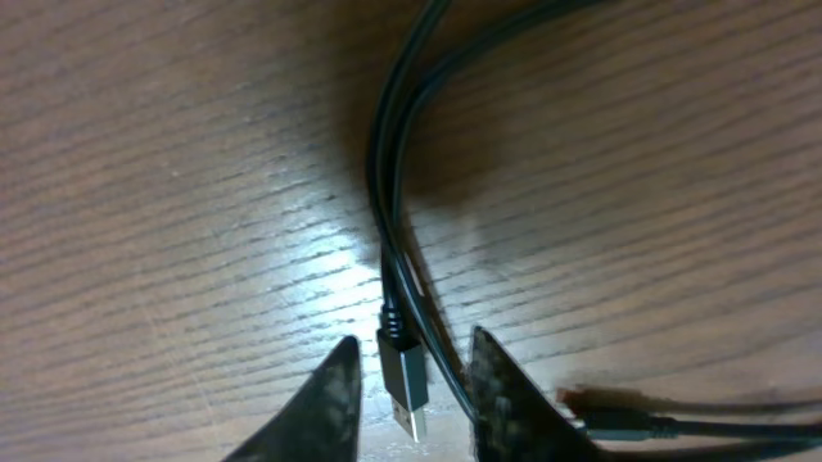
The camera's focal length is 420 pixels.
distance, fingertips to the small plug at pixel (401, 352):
16 mm
